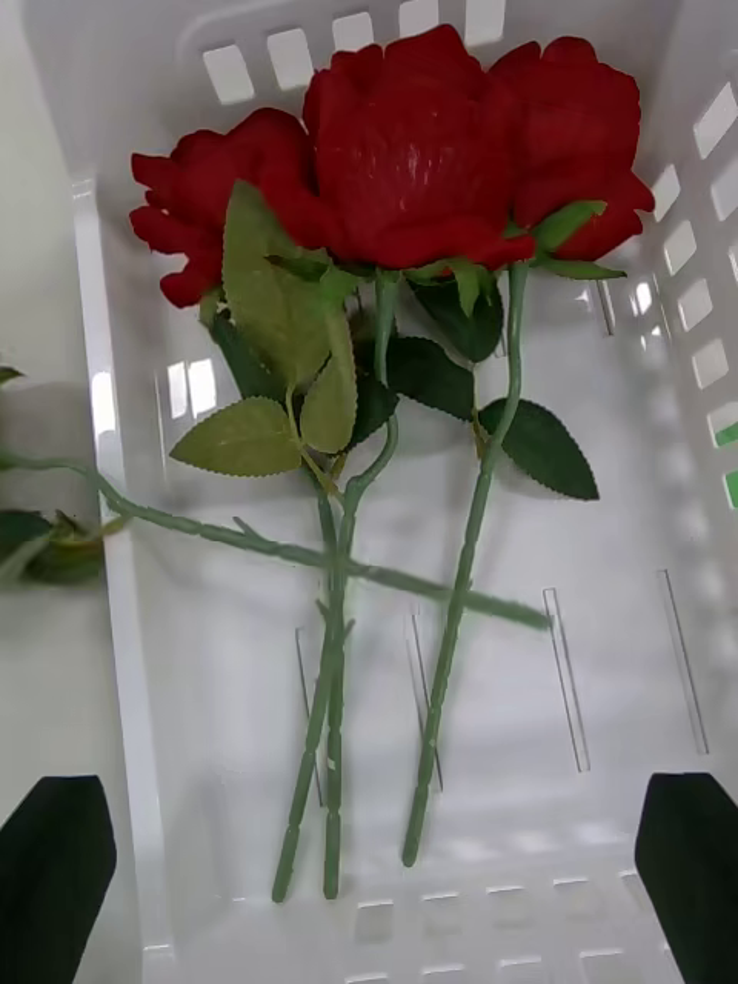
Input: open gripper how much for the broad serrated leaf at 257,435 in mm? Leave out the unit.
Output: 24
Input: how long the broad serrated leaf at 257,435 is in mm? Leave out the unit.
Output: 37
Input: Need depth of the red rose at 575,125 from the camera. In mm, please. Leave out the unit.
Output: 196
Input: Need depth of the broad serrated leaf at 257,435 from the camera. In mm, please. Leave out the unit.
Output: 210
